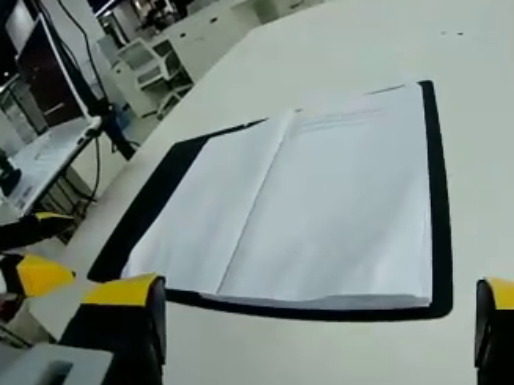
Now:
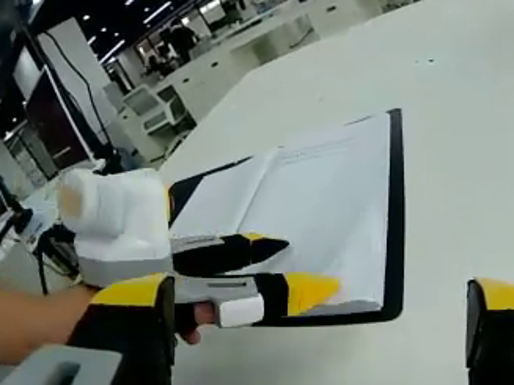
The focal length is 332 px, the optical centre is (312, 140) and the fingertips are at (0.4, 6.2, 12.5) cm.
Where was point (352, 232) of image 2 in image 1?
[391, 214]
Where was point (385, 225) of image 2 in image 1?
[428, 209]
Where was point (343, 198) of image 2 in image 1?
[377, 175]
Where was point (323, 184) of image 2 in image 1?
[351, 157]
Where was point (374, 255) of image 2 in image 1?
[419, 243]
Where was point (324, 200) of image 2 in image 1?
[355, 175]
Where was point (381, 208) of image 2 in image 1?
[421, 188]
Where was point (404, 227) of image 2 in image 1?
[448, 211]
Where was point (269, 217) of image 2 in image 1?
[290, 190]
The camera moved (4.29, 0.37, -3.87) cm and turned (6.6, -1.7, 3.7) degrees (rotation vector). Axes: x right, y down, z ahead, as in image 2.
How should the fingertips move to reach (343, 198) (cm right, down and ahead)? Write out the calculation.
Match in image 1: (377, 175)
Lens distortion: small
Corrected for the turn = (377, 175) rotated by (-6.6, 1.7, -3.7) degrees = (392, 210)
Parallax in x = 392 - 343 = 49 px
Pixels from centre = 392 - 312 = 80 px
Depth = (focal length × move right - pixels from centre × move ahead) / parallax = (332 × 4.29 - 80 × (-3.87)) / 49 = (1424.28 - (-309.6)) / 49 = 1733.88 / 49 = 35.4 cm
Right of the camera = (x - centre x) × depth / focal length = (343 - 312) × 35.4 / 332 = 3.3 cm
Down from the camera = (y - centre y) × depth / focal length = (198 - 140) × 35.4 / 332 = 6.2 cm
From the fingertips = (right, down, depth) - fingertips = (3.3, 6.2, 35.4) - (0.4, 6.2, 12.5) = (2.9, 0.0, 22.9) cm
Between the fingers? no
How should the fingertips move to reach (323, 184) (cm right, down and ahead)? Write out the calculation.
Match in image 1: (351, 157)
Lens distortion: small
Corrected for the turn = (351, 157) rotated by (-6.6, 1.7, -3.7) degrees = (364, 193)
Parallax in x = 364 - 323 = 41 px
Pixels from centre = 364 - 312 = 52 px
Depth = (focal length × move right - pixels from centre × move ahead) / parallax = (332 × 4.29 - 52 × (-3.87)) / 41 = (1424.28 - (-201.24)) / 41 = 1625.52 / 41 = 39.6 cm
Right of the camera = (x - centre x) × depth / focal length = (323 - 312) × 39.6 / 332 = 1.3 cm
Down from the camera = (y - centre y) × depth / focal length = (184 - 140) × 39.6 / 332 = 5.2 cm
From the fingertips = (right, down, depth) - fingertips = (1.3, 5.2, 39.6) - (0.4, 6.2, 12.5) = (0.9, -1.0, 27.1) cm
Between the fingers? no
